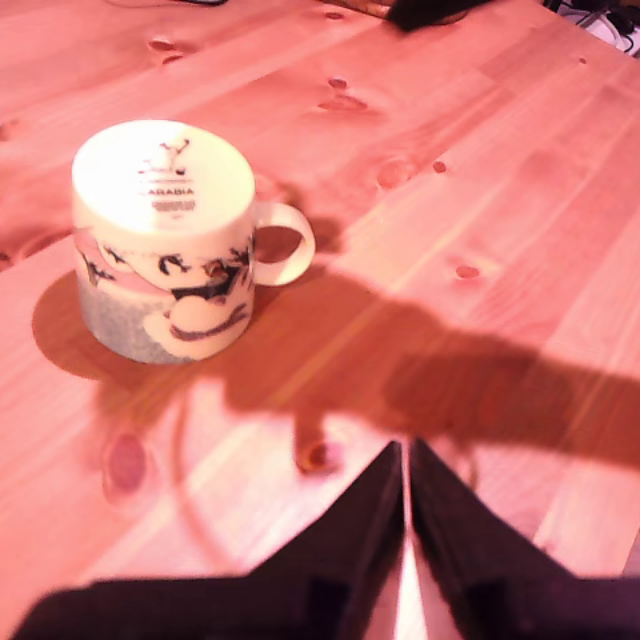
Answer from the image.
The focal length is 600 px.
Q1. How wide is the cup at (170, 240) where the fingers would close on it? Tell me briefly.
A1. 106 millimetres, roughly.

